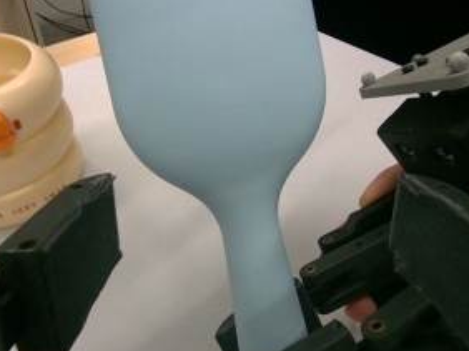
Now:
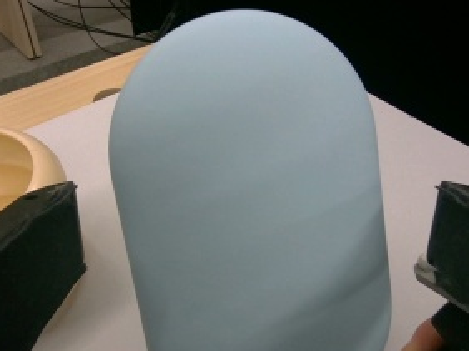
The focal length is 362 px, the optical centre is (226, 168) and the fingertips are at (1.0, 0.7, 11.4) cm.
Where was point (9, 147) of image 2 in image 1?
[13, 57]
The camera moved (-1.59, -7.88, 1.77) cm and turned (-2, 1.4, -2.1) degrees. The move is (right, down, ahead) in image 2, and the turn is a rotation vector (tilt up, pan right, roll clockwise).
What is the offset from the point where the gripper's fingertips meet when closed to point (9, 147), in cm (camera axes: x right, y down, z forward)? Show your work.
In image 1: (13, 57)
Lens distortion: small
Corrected for the turn = (13, 57) rotated by (2, -1.4, 2.1) degrees = (3, 33)
Disparity in y = 33 − 147 = -114 px
Pixels from centre = 33 − 168 = -135 px
Depth = (focal length × move down − pixels from centre × move ahead) ÷ disparity = (362 × (-7.88) − (-135) × 1.77) ÷ (-114) = (-2852.56 − (-238.95)) ÷ (-114) = -2613.61 ÷ (-114) = 22.9 cm
Right of the camera ≈ -13.9 cm
Down from the camera ≈ -1.4 cm
From the fingertips = (right, down, depth) − fingertips = (-13.9, -1.4, 22.9) − (1.0, 0.7, 11.4) = (-14.9, -2.1, 11.5) cm
If I closed now, would that point be between the fingertips? no
